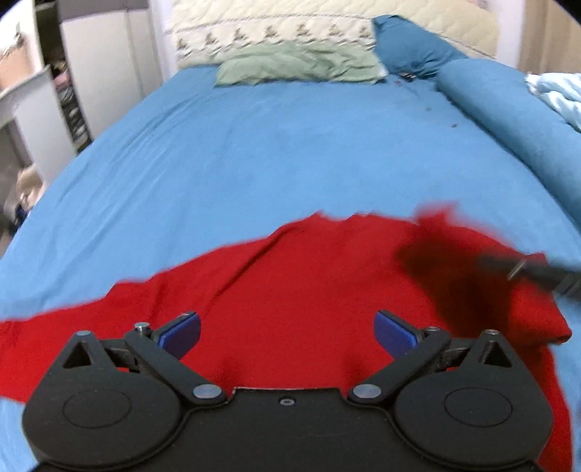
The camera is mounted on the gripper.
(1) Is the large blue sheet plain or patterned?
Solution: Plain
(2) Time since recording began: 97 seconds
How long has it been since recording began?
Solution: It has been 97 seconds since recording began.
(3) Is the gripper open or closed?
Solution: The gripper is open, with a gap between its two jaws.
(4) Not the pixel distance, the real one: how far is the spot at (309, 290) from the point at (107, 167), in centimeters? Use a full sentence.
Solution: The distance separating the spot at (309, 290) and the point at (107, 167) is roughly 49.3 centimetres.
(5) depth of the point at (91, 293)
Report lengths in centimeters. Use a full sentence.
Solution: Relative to the camera, the point at (91, 293) sits at a depth of 26.2 centimetres.
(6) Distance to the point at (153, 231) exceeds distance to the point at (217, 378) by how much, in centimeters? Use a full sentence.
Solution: Behind the point at (217, 378), at a greater camera distance, sits the point at (153, 231), by 12.7 centimetres.
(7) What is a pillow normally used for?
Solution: Resting your head
